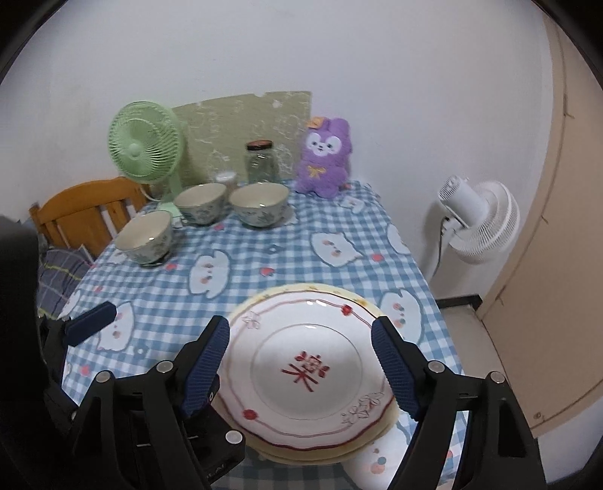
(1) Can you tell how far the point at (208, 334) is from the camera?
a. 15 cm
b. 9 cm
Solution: b
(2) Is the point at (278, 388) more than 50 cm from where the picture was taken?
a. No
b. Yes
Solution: a
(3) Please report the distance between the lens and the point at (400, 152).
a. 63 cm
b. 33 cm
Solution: a
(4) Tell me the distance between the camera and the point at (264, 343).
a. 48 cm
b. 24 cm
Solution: b
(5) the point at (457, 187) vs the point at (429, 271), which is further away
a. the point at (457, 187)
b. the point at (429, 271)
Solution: b
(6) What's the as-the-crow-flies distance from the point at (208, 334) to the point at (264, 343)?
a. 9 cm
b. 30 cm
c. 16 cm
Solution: c
